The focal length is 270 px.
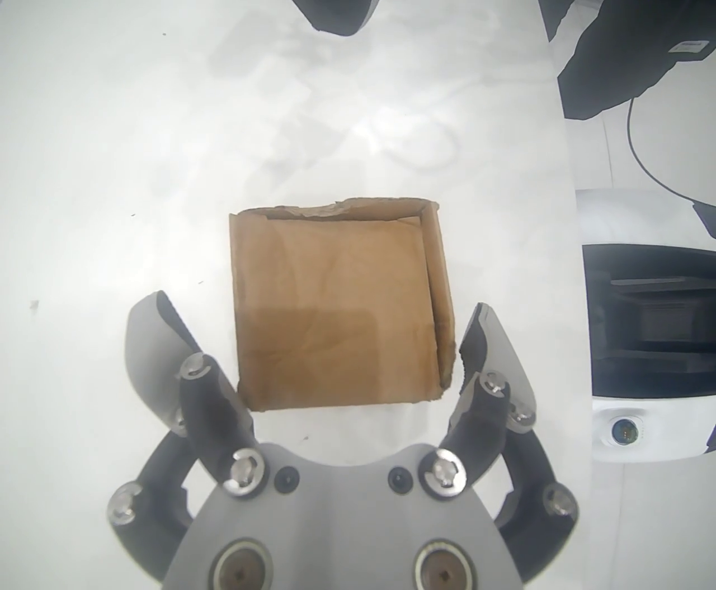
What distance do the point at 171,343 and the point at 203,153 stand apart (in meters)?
0.181

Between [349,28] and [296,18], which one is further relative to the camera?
[296,18]

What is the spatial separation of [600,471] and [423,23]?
1184 millimetres

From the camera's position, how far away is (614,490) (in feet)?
2.387

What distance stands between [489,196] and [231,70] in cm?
23.1

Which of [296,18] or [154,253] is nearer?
[154,253]

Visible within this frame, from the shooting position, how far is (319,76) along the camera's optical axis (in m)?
0.207

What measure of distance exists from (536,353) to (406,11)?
29.8 cm

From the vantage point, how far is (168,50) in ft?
0.699

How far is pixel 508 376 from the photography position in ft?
0.291

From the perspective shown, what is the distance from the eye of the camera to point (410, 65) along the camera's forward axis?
0.207m

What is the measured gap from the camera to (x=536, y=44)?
0.210m

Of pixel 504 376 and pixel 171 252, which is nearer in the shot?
pixel 504 376

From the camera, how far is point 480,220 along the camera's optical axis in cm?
19.2

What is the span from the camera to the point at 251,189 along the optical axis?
19.7 centimetres

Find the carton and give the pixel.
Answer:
[334,301]

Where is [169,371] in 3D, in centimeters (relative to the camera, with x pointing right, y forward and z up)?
(-5.2, 7.6, -2.2)

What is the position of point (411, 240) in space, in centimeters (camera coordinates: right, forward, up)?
(2.7, 11.2, 2.3)
